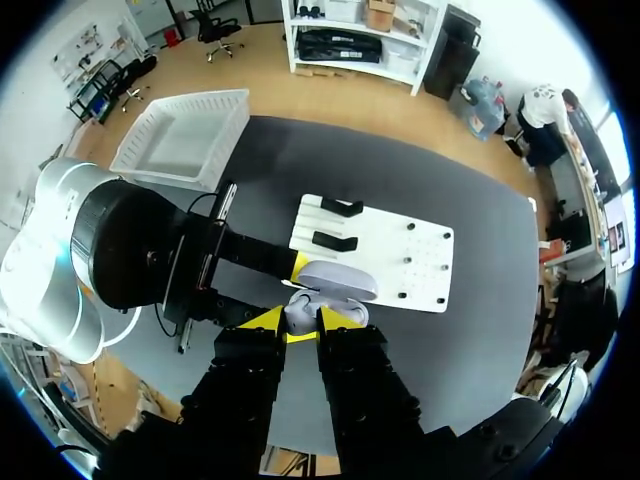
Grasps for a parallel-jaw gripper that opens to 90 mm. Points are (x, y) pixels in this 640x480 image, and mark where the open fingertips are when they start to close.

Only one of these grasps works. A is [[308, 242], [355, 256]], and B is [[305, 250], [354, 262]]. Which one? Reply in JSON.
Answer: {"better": "A", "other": "slips"}

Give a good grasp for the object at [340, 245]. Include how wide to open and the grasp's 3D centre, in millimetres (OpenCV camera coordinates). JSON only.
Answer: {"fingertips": [[330, 257], [336, 232]], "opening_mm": 41, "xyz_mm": [40, 18, 335]}

